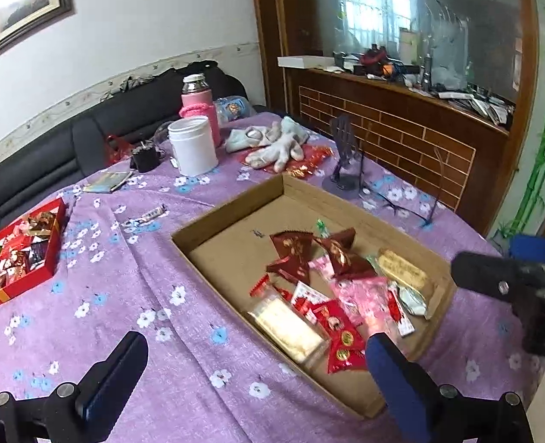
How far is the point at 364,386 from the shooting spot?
0.198 meters

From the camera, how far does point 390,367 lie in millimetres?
79

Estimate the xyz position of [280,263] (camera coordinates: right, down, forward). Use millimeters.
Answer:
(9, 47, 292)

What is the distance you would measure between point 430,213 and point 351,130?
7.19 inches

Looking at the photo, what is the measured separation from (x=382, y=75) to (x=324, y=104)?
35.4 centimetres

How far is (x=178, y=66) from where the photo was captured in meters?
1.440

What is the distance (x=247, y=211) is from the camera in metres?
0.399

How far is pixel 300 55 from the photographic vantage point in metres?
1.327

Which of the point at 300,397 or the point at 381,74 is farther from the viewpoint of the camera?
the point at 381,74

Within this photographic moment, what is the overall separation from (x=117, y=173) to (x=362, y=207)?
559mm

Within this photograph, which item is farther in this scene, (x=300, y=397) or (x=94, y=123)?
(x=94, y=123)

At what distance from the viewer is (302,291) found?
0.887ft

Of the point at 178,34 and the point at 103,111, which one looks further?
the point at 178,34

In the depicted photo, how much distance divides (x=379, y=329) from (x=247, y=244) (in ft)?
0.664

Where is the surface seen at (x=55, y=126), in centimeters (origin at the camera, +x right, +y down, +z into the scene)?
(-127.9, -64.0, 112.5)

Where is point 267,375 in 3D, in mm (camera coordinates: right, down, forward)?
(-3, 143, 217)

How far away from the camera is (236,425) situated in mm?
179

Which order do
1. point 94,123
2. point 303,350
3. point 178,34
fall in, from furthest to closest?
point 178,34
point 94,123
point 303,350

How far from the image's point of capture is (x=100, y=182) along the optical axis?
539mm

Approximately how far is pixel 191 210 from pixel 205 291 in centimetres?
16.9

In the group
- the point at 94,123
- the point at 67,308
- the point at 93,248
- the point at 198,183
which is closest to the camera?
the point at 67,308

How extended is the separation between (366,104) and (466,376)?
1042 millimetres

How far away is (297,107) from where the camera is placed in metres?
1.465
